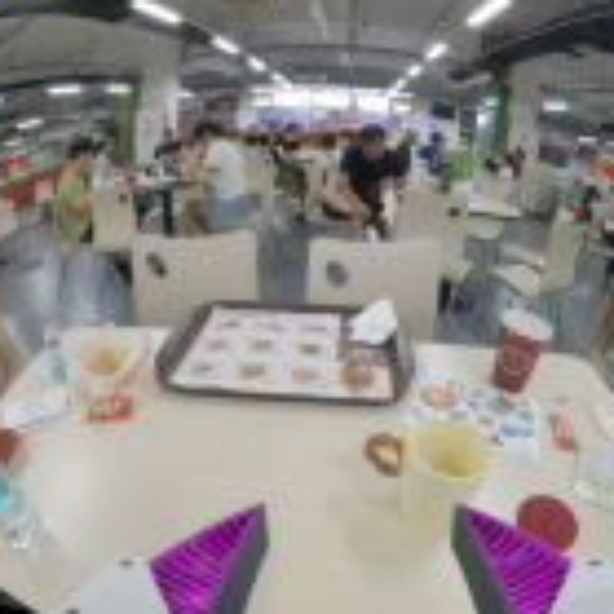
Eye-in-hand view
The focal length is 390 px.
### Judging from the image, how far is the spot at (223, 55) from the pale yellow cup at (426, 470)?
About 8.268 m.

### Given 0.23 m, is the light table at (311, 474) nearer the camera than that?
No.

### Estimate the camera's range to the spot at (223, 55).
About 6.355 m.

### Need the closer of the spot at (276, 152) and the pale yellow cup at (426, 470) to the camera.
The pale yellow cup at (426, 470).

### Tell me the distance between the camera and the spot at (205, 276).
About 0.964 m.

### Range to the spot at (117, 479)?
About 0.417 m.

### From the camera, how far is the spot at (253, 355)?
About 0.659 m.

